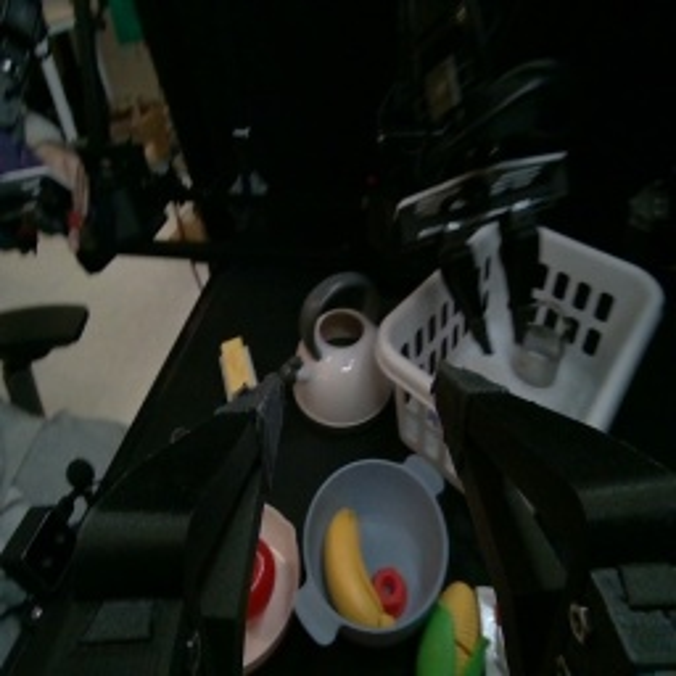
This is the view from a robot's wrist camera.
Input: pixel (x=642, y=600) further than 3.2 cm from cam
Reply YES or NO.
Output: YES.
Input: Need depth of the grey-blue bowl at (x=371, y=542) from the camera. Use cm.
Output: Roughly 39.6 cm.
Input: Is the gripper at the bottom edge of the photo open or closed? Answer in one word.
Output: Open
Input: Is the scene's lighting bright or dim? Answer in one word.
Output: Dim
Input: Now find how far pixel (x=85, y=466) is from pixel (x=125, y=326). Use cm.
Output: Roughly 140.5 cm.
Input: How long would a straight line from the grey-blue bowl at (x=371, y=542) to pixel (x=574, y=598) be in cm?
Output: Roughly 33.7 cm.
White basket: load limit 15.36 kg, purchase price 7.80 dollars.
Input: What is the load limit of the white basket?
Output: The white basket's load limit is 15.36 kg.
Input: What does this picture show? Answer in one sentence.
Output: A robot gripper is above a dark table holding a kettle, a white basket, a bowl with a banana and a red ring-shaped object in it, and other toy kitchen items, with another gripper reaching into the basket.
